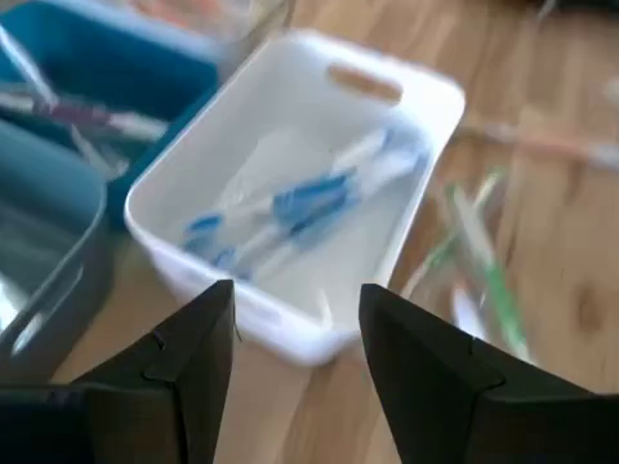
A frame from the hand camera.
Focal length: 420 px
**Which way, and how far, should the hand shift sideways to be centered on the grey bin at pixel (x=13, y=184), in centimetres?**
Left by 17.5 cm

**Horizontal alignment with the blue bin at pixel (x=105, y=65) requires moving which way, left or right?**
Left

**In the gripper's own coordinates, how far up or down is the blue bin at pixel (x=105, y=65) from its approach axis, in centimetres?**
Up by 7.1 cm

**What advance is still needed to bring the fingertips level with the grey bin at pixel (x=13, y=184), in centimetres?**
17.4 cm

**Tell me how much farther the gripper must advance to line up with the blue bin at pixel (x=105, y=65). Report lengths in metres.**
0.279 m

